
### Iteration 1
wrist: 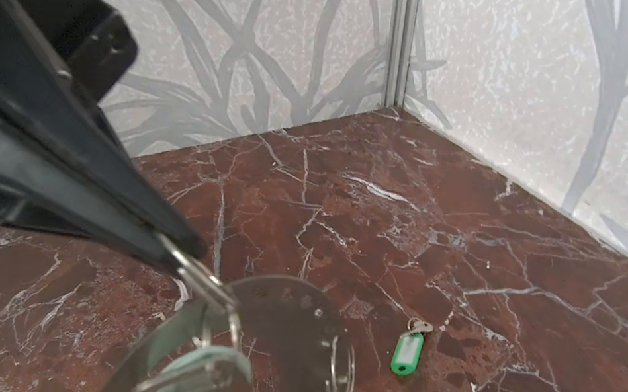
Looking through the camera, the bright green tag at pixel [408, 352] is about 38.3 centimeters away.
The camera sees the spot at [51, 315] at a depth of 41.9 centimeters.
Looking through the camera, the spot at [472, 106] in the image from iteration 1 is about 73.3 centimeters away.

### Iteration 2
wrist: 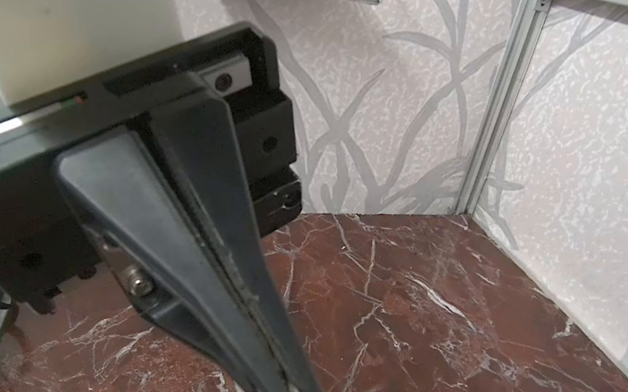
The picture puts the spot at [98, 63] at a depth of 13.3 centimeters.
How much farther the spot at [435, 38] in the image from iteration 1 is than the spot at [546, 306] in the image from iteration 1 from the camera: 34.0 centimeters.
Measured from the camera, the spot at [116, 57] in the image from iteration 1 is 15.5 centimeters away.
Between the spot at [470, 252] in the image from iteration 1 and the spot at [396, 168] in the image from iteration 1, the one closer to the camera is the spot at [470, 252] in the image from iteration 1.
